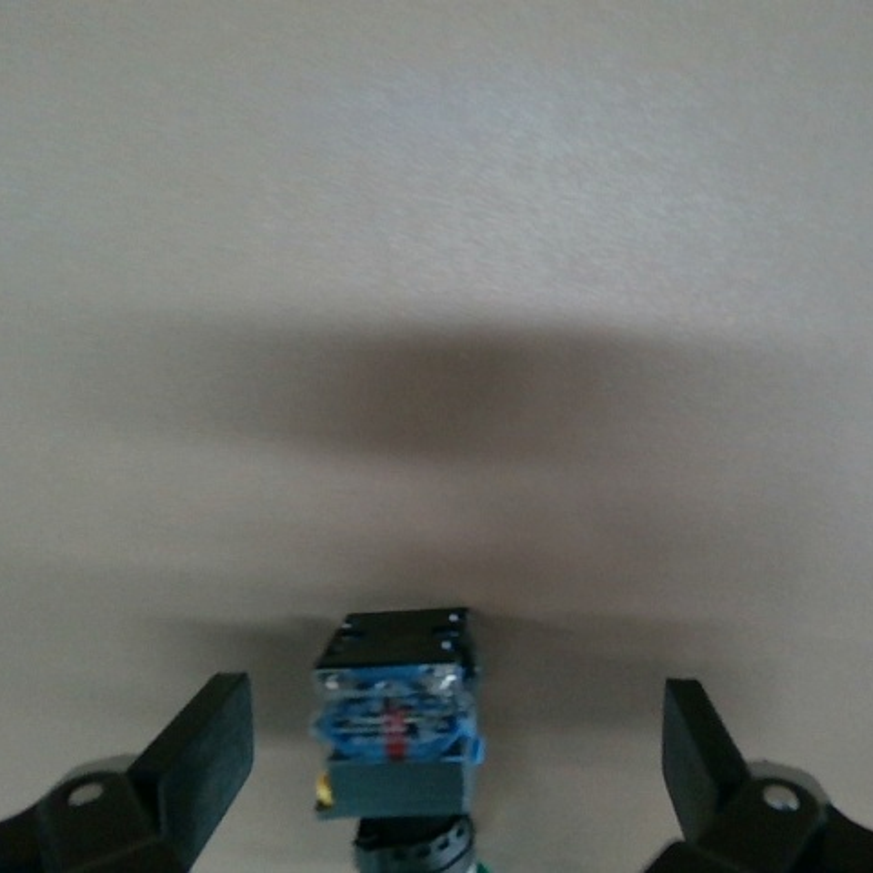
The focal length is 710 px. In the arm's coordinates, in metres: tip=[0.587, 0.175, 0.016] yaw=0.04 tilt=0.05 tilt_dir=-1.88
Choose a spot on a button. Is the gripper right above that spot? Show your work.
Button: pixel (393, 726)
Going straight down, the gripper lands at: (463, 695)
Error right in the picture ≈ -0.016 m
Error up in the picture ≈ -0.003 m
Picture right, in the arm's axes = (cos(yaw), sin(yaw)) = (cos(0.04), sin(0.04)) = (0.999, 0.040)
Picture up, in the arm's axes = (-sin(yaw), cos(yaw)) = (-0.040, 0.999)
Move = error right × picture right + error up × picture up = -0.016 × (0.999, 0.040) + (-0.003) × (-0.040, 0.999) = (-0.016, -0.004) m
Target = tip + move = (0.587, 0.175) + (-0.016, -0.004) = (0.571, 0.171) m
Distance to move = √((-0.016)² + (-0.004)²) = 0.016 m
Lined up (within 0.02 m)? 0.016 < 0.02, so yes
